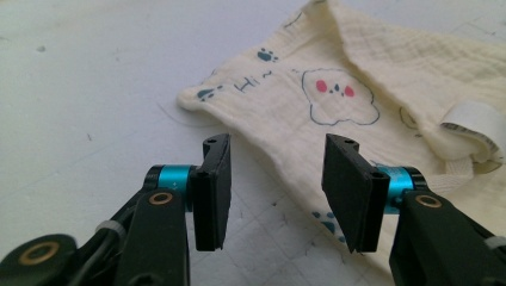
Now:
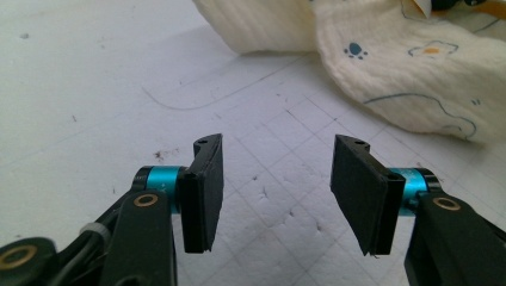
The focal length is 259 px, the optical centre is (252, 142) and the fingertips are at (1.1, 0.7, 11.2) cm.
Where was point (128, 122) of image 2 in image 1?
[143, 141]
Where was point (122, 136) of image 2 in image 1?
[137, 156]
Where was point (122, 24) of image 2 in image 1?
[136, 34]
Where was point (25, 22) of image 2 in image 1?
[42, 34]
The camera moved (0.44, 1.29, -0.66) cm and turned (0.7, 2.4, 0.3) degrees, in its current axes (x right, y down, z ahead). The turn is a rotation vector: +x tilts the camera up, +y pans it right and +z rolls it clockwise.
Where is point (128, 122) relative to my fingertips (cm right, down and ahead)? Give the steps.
In image 1: (143, 141)
Lens distortion: small
Without the rotation = (143, 141) rotated by (-0.7, -2.4, -0.3) degrees = (130, 145)
Parallax in y = 145 - 122 = 23 px
Pixels from centre = 145 - 142 = 3 px
Depth = (focal length * move down - pixels from centre * move ahead) / parallax = (259 * 1.29 - 3 * (-0.66)) / 23 = (334.11 - (-1.98)) / 23 = 336.09 / 23 = 14.6 cm
Right of the camera = (x - centre x) * depth / focal length = (128 - 252) * 14.6 / 259 = -7.0 cm
Down from the camera = (y - centre y) * depth / focal length = (122 - 142) * 14.6 / 259 = -1.1 cm
Offset = (right, down, depth) - fingertips = (-7.0, -1.1, 14.6) - (1.1, 0.7, 11.2) = (-8.1, -1.8, 3.4) cm
Would the fingertips close on that exact spot? no
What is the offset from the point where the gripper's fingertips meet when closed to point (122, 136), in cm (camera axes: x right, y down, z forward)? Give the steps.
In image 1: (137, 156)
Lens distortion: small
Without the rotation = (137, 156) rotated by (-0.7, -2.4, -0.3) degrees = (124, 160)
Parallax in y = 160 - 136 = 24 px
Pixels from centre = 160 - 142 = 18 px
Depth = (focal length * move down - pixels from centre * move ahead) / parallax = (259 * 1.29 - 18 * (-0.66)) / 24 = (334.11 - (-11.88)) / 24 = 345.99 / 24 = 14.4 cm
Right of the camera = (x - centre x) * depth / focal length = (122 - 252) * 14.4 / 259 = -7.2 cm
Down from the camera = (y - centre y) * depth / focal length = (136 - 142) * 14.4 / 259 = -0.3 cm
Offset = (right, down, depth) - fingertips = (-7.2, -0.3, 14.4) - (1.1, 0.7, 11.2) = (-8.3, -1.0, 3.2) cm
Would the fingertips close on that exact spot? no
